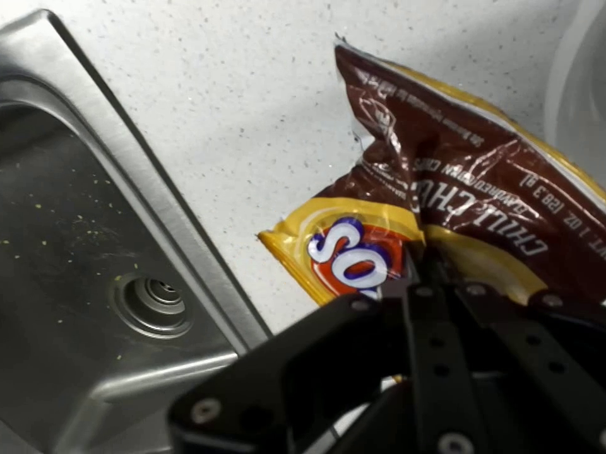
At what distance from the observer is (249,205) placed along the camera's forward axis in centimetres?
37.3

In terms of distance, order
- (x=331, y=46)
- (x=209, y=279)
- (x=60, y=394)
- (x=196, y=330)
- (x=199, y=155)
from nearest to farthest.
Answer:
1. (x=331, y=46)
2. (x=199, y=155)
3. (x=209, y=279)
4. (x=196, y=330)
5. (x=60, y=394)

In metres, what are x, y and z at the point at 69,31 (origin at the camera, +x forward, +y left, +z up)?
(0.325, 0.157, 0.132)

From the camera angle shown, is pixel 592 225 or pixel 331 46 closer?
pixel 592 225

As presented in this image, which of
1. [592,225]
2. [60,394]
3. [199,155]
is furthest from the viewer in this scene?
[60,394]

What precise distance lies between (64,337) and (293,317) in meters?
0.431

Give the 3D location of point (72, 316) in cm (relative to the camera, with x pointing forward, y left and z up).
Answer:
(67.3, 31.9, -12.4)

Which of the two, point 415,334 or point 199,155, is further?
point 199,155

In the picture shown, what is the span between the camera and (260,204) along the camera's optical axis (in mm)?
371

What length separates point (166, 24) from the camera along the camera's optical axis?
310 mm

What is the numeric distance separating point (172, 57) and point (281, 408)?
29.1 cm

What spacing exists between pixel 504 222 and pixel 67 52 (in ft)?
1.029

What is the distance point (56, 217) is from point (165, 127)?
0.312 meters

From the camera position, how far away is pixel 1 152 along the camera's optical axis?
0.538 metres

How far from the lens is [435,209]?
15.8 cm

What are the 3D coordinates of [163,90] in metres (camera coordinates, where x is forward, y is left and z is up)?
(0.335, 0.098, 0.097)

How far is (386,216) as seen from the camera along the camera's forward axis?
0.160 meters

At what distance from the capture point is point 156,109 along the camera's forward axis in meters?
0.343

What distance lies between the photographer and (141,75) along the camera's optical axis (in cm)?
33.2

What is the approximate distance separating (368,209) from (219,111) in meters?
0.206

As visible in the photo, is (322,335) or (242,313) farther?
(242,313)

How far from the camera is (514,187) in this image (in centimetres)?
14.7

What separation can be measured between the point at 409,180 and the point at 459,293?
0.046 meters
